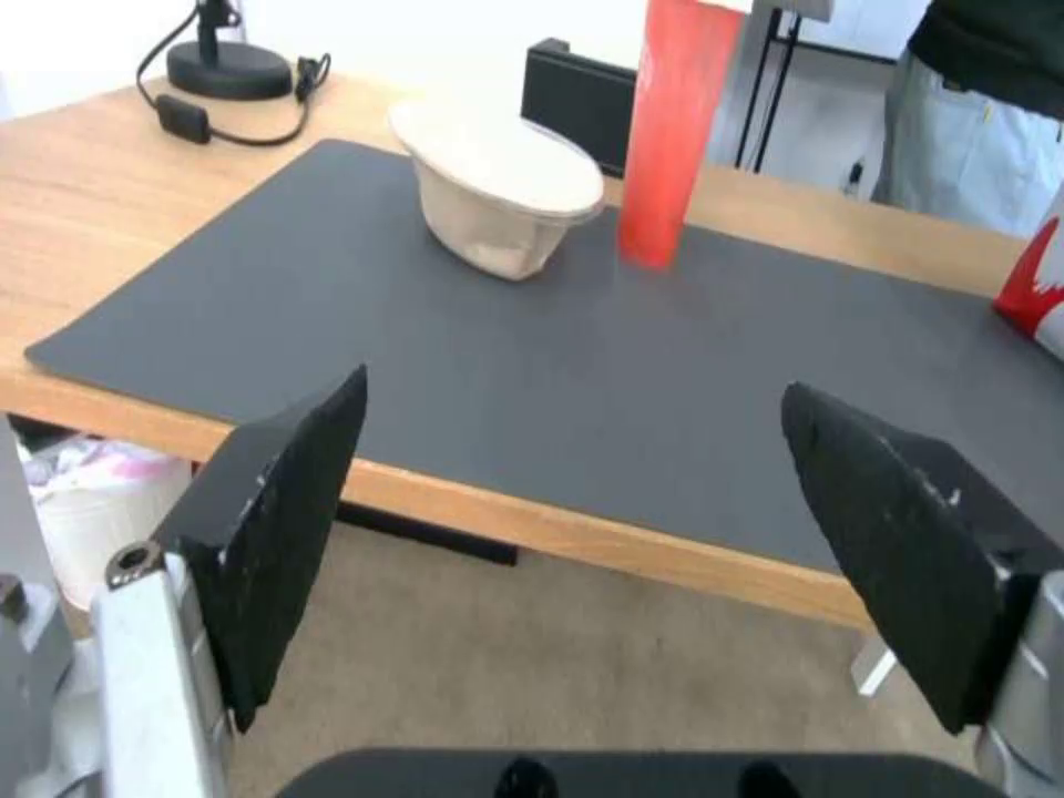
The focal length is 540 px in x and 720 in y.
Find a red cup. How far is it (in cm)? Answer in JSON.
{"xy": [688, 40], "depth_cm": 41.9}
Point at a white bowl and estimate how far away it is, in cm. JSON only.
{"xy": [486, 217], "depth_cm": 38.8}
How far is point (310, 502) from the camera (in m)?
0.103
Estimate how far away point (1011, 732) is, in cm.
7.7
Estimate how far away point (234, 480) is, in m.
0.089
